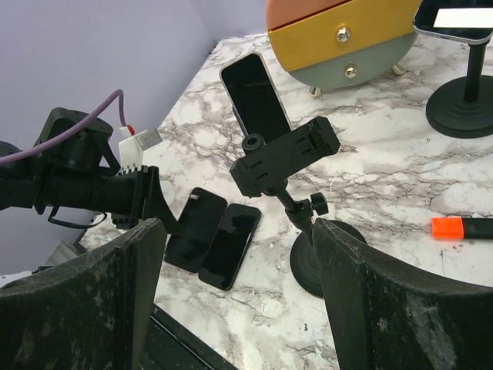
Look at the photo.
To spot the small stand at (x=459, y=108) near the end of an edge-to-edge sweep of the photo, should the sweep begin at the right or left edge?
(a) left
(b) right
(a) left
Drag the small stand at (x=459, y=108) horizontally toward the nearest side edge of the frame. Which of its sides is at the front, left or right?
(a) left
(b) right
(b) right
